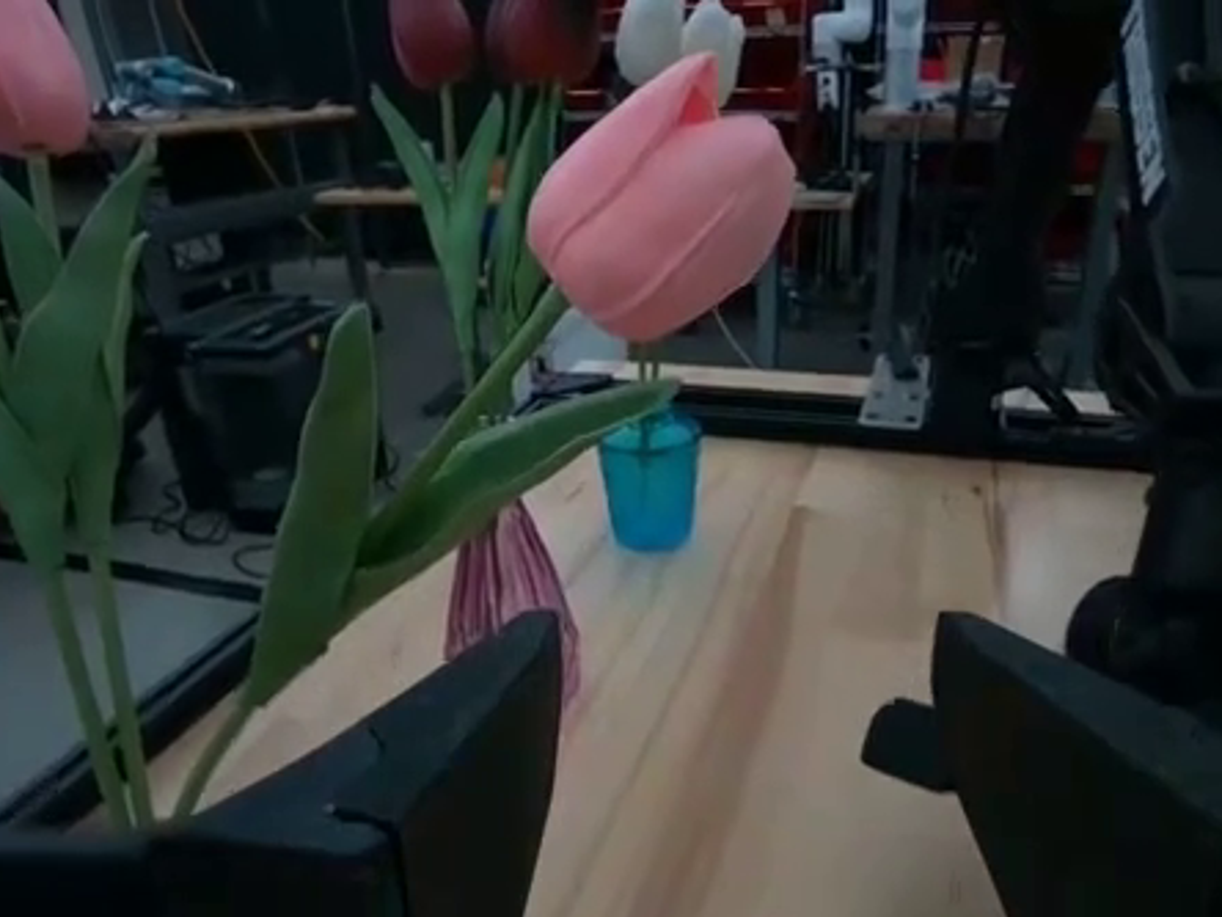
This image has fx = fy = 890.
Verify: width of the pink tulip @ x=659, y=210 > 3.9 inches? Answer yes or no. no
